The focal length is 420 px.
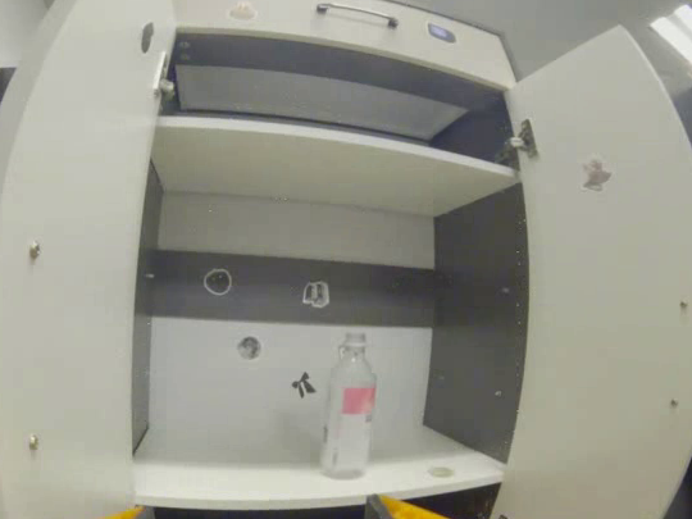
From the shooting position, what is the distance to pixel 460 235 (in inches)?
16.43

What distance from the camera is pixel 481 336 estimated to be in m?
0.392

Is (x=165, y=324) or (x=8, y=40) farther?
(x=8, y=40)

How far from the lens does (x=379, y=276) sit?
385mm

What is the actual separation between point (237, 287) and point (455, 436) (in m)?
0.287

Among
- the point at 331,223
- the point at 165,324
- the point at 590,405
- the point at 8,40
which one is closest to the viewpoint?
the point at 590,405

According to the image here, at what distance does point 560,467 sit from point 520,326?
0.146 metres

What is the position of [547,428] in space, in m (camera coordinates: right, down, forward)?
(0.176, 0.147, 0.284)

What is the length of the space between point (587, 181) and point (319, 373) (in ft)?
0.968

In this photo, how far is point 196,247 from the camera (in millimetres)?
334

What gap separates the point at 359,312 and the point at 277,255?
9.4cm

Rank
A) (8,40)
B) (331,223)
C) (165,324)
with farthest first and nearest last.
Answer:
1. (8,40)
2. (331,223)
3. (165,324)

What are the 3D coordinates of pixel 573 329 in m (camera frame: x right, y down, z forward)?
(0.186, 0.056, 0.288)

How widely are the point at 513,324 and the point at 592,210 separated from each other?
0.461 feet

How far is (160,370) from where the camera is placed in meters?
0.308

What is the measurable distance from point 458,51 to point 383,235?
21.8cm

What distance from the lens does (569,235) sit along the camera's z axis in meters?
0.306

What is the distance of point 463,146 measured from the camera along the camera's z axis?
431 mm

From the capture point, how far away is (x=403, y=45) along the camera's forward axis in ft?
1.010

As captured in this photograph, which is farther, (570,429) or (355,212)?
(355,212)

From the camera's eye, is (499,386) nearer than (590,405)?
No

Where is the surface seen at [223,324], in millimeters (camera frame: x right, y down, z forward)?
(-102, 62, 329)

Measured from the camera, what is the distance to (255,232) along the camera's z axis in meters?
0.354
